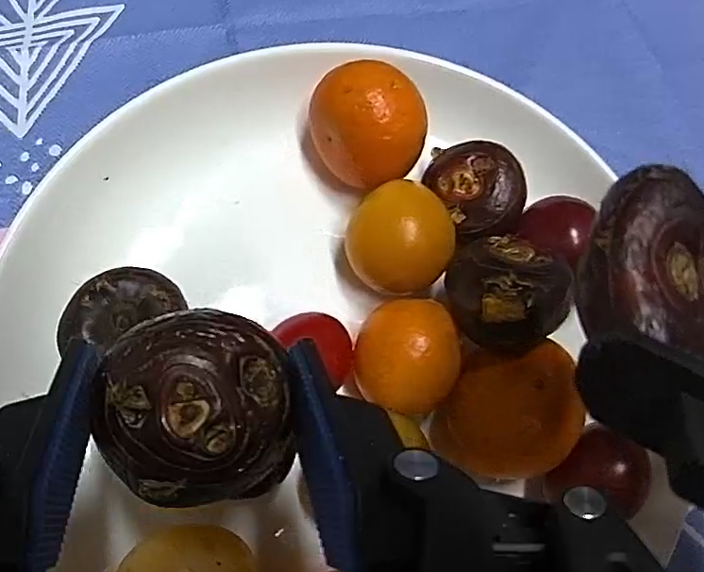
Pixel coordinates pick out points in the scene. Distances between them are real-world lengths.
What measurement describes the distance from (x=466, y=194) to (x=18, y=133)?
183 millimetres

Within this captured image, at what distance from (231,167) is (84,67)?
0.306ft

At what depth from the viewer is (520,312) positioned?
162 millimetres

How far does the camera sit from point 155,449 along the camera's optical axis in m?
0.100

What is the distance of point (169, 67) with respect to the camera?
23.5 centimetres

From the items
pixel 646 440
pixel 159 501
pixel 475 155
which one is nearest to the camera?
pixel 646 440

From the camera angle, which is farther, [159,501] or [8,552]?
[159,501]

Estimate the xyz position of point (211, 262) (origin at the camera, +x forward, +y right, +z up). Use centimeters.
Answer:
(19.9, -4.9, 0.8)

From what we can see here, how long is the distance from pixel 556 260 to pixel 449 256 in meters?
0.036

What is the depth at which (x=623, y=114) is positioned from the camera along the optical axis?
0.274 meters

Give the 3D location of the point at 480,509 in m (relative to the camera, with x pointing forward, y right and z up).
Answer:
(0.077, 0.020, -0.031)

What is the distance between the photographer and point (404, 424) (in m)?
0.170

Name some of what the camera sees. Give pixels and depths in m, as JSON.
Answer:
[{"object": "white plate", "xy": [197, 177], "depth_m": 0.203}, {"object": "dark purple fruit", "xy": [193, 405], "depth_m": 0.101}]

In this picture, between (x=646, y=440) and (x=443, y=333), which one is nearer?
(x=646, y=440)

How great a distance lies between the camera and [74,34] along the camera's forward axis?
0.232 metres

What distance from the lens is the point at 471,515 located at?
0.076 m

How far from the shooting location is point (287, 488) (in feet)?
0.595

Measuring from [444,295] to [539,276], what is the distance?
0.120 ft
